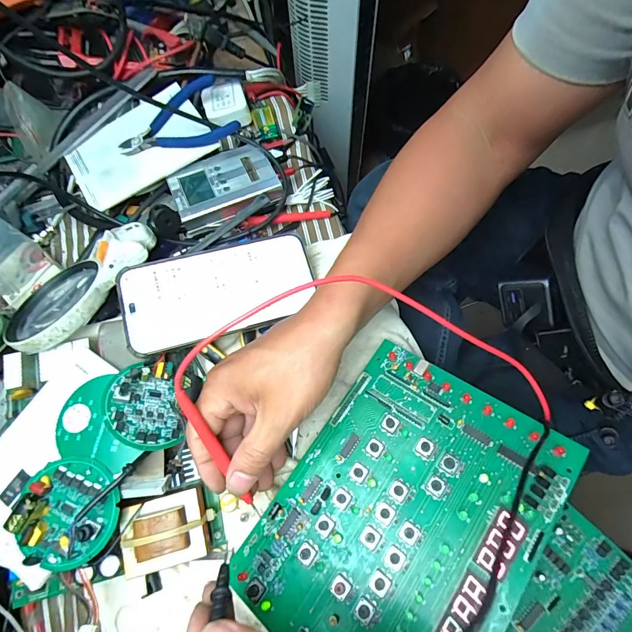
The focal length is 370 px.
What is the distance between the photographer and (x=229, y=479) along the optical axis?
24.8 centimetres

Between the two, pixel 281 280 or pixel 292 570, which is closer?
pixel 292 570

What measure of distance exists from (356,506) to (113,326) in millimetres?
240

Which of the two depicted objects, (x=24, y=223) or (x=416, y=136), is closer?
(x=416, y=136)

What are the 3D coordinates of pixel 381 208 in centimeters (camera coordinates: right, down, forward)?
(5.3, -8.7, 29.6)

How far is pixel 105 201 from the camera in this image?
1.160 feet

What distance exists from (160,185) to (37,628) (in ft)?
1.29

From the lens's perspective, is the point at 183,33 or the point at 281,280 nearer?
the point at 281,280

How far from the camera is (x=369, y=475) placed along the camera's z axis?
0.27 m

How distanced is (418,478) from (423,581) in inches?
2.39

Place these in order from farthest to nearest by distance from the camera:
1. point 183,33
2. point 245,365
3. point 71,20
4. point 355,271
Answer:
point 183,33 → point 71,20 → point 355,271 → point 245,365

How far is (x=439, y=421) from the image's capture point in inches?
10.98

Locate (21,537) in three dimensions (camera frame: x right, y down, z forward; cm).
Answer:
(-19.6, 14.8, 24.6)

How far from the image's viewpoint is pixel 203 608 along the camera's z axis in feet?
0.65

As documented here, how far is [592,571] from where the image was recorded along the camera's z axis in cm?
26.0

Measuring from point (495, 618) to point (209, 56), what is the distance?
0.59 meters

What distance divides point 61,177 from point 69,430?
27.2cm

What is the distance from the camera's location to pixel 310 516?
10.54 inches

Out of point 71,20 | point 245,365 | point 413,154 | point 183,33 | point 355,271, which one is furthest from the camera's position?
point 183,33

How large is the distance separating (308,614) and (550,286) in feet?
1.08

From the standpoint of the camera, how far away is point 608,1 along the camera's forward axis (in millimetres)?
211

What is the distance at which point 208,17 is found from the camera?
0.43 meters

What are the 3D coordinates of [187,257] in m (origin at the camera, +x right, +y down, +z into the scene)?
(-0.110, -0.050, 0.318)
